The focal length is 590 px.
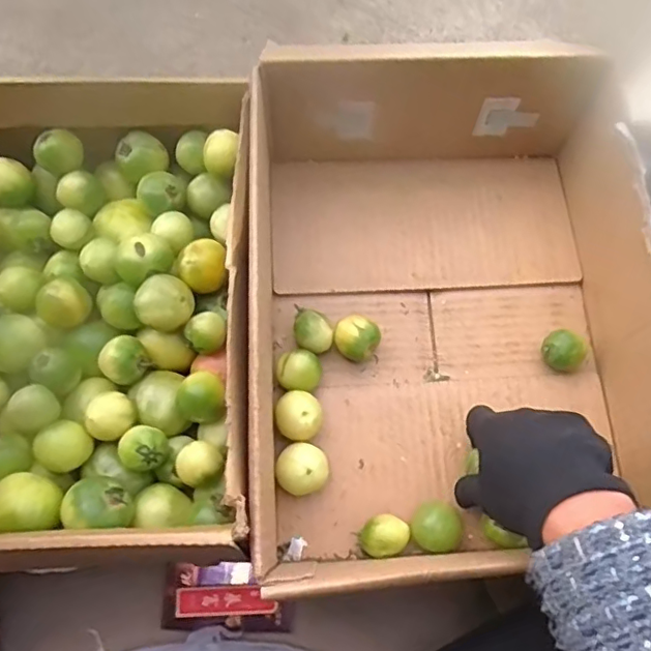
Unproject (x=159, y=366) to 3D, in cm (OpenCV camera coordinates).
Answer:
(-12.2, 3.1, 44.1)

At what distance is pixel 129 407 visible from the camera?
40.8 centimetres

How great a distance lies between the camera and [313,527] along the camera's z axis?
434 mm

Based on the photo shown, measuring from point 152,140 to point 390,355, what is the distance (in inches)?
10.05

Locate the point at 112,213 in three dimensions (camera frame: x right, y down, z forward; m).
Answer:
(-0.167, -0.087, 0.472)

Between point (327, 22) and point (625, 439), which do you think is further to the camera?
point (327, 22)

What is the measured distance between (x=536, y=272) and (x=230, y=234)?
0.864 ft

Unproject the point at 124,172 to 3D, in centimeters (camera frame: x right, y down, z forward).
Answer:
(-16.0, -12.2, 48.2)

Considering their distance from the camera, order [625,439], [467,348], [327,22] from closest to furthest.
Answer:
[625,439]
[467,348]
[327,22]

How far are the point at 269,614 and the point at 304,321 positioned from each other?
8.93 inches

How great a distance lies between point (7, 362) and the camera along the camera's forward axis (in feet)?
1.38

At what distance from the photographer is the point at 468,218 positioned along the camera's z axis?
51.4 centimetres

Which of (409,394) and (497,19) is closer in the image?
(409,394)

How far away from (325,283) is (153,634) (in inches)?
12.39

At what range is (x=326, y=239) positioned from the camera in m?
0.50

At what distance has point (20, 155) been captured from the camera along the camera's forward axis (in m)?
0.50

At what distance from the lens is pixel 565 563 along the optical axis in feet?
0.91

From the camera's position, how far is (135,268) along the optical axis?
42.7 cm

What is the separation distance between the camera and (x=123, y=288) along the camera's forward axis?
435mm

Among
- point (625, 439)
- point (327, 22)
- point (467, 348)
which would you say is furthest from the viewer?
point (327, 22)

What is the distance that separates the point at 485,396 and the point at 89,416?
292 mm

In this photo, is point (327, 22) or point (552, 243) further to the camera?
point (327, 22)

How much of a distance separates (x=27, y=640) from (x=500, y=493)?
373mm
